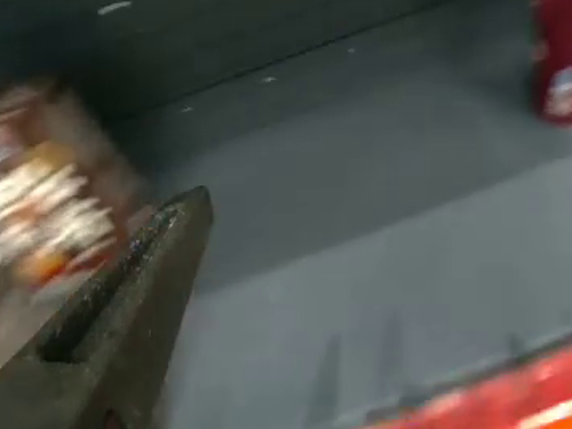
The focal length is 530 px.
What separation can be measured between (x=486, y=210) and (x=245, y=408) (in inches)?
7.98

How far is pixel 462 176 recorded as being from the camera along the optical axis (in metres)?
0.377

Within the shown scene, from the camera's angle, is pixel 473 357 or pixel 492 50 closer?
pixel 473 357

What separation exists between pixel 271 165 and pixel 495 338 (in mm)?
224

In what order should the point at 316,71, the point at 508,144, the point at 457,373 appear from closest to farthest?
1. the point at 457,373
2. the point at 508,144
3. the point at 316,71

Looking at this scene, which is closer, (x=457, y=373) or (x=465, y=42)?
(x=457, y=373)

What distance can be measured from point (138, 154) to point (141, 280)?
1.285ft

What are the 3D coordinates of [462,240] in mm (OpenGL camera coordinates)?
(117, -18, -342)

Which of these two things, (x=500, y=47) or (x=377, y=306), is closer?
(x=377, y=306)

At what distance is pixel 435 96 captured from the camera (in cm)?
43.4

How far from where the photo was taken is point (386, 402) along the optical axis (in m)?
0.285

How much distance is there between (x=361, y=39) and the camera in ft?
1.611

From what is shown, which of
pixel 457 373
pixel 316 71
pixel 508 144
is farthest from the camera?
pixel 316 71

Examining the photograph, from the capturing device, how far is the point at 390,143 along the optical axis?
1.366 ft

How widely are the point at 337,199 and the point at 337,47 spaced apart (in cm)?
17.2

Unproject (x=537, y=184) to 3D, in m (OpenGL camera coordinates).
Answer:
(0.176, 0.021, -0.353)

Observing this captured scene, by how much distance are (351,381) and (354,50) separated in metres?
0.308

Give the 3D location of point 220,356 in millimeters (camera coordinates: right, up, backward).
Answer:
(-41, -90, -342)

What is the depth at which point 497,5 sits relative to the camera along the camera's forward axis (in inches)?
18.99

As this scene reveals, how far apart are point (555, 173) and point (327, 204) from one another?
16.6 centimetres

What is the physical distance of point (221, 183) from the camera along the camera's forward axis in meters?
0.437

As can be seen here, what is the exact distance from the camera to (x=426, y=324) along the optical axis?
1.016 feet

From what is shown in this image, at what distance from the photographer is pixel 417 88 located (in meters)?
0.443
